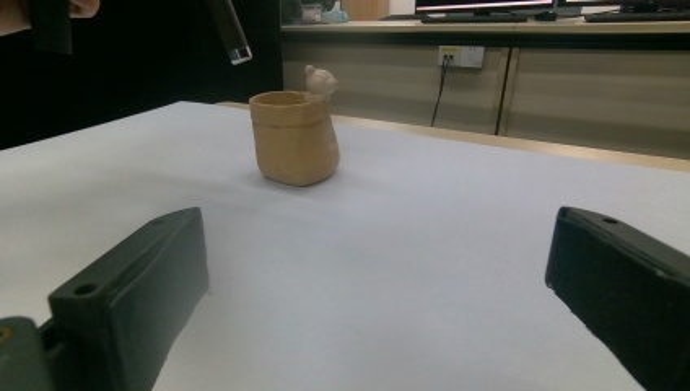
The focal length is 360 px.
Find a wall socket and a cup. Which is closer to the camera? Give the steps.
Wall socket: at (466, 56), depth ≈ 134.9 cm
Cup: at (295, 142), depth ≈ 32.1 cm
Depths: 32.1 < 134.9
Closer: cup
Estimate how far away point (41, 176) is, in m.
0.391
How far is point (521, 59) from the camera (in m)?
1.303
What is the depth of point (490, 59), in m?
1.336
